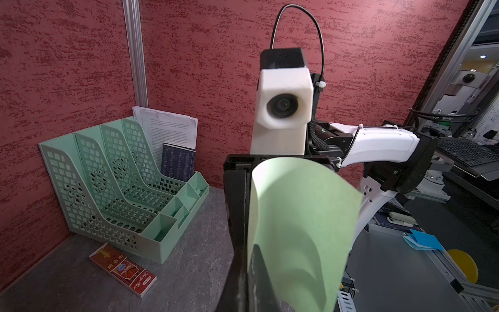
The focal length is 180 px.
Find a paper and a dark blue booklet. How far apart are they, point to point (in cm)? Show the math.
Paper: pixel (170, 128), depth ≈ 69.4 cm
Dark blue booklet: pixel (179, 156), depth ≈ 70.4 cm
Offset in the image plane ≈ 11.0 cm
Depth offset = 70.4 - 69.4 = 1.0 cm
Distance = √(offset in the image plane² + depth offset²) = √(11.0² + 1.0²) = 11.0 cm
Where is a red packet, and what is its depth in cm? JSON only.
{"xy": [132, 275], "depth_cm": 45.3}
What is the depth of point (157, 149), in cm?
72.9
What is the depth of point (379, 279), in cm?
56.6
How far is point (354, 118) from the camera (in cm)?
64.3
